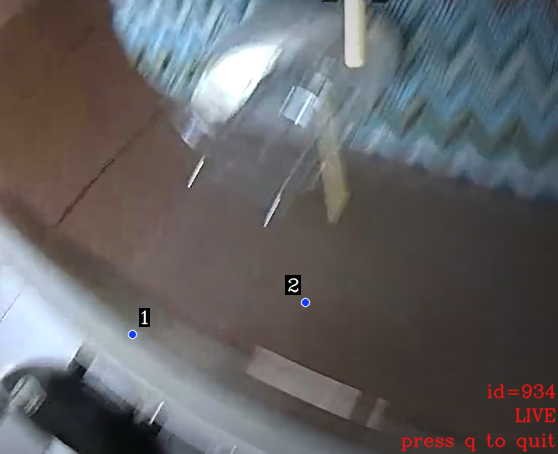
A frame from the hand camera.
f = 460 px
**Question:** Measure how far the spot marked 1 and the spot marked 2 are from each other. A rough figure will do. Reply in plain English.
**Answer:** In the real scene, the spot marked 1 and the spot marked 2 are separated by 164 mm, point to point.

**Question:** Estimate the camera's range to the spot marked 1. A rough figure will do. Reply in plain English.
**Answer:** The spot marked 1 is at a depth of 412 mm.

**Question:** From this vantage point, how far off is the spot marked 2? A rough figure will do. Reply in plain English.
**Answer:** Seen from the camera, the spot marked 2 lies at a depth of 409 mm.

